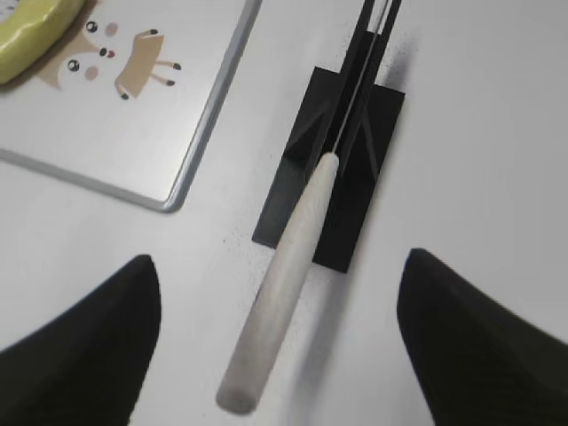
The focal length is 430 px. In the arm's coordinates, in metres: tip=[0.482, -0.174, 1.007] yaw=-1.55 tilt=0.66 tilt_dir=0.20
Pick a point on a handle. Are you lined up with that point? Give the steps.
Handle: pixel (284, 294)
Spot straight below the gripper: (300, 290)
Error right in the picture: about -0.007 m
Error up in the picture: about -0.001 m
Picture right, in the arm's axes = (cos(yaw), sin(yaw)) = (cos(-1.55), sin(-1.55)) = (0.021, -1.000)
Picture up, in the arm's axes = (-sin(yaw), cos(yaw)) = (1.000, 0.021)
Move = error right * picture right + error up * picture up = -0.007 * (0.021, -1.000) + (-0.001) * (1.000, 0.021) = (-0.001, 0.007) m
Goal = tip + move = (0.482, -0.174) + (-0.001, 0.007) = (0.481, -0.167) m
Distance to move = sqrt((-0.001)^2 + 0.007^2) = 0.007 m
Lined up (within 0.02 m)? 0.007 < 0.02, so yes
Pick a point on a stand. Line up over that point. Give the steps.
Stand: pixel (355, 133)
Spot straight below the gripper: (300, 290)
Error right in the picture: about 0.028 m
Error up in the picture: about 0.079 m
Picture right, in the arm's axes = (cos(yaw), sin(yaw)) = (cos(-1.55), sin(-1.55)) = (0.021, -1.000)
Picture up, in the arm's axes = (-sin(yaw), cos(yaw)) = (1.000, 0.021)
Move = error right * picture right + error up * picture up = 0.028 * (0.021, -1.000) + 0.079 * (1.000, 0.021) = (0.080, -0.026) m
Goal = tip + move = (0.482, -0.174) + (0.080, -0.026) = (0.562, -0.200) m
Distance to move = sqrt(0.080^2 + (-0.026)^2) = 0.084 m
Lined up before the move (within 0.02 m)? 0.084 >= 0.02, so no
